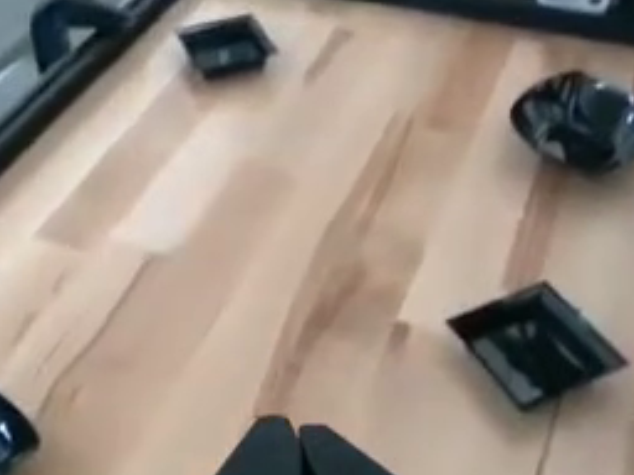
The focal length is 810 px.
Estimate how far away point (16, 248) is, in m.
0.474
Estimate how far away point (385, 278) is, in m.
0.443
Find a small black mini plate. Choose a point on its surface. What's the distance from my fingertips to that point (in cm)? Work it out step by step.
Where the fingertips would meet: pixel (306, 456), depth ~ 11.0 cm
Small black mini plate: pixel (229, 45), depth ~ 59.4 cm
Ahead = object depth - fingertip depth = 59.4 - 11.0 = 48.4 cm
Right of the fingertips ~ -1.2 cm
Down from the fingertips ~ -22.0 cm
Straight-line distance = sqrt(ahead**2 + right**2 + down**2) = sqrt(48.4**2 + (-1.2)**2 + (-22.0)**2) = 53.2 cm
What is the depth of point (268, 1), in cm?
65.3
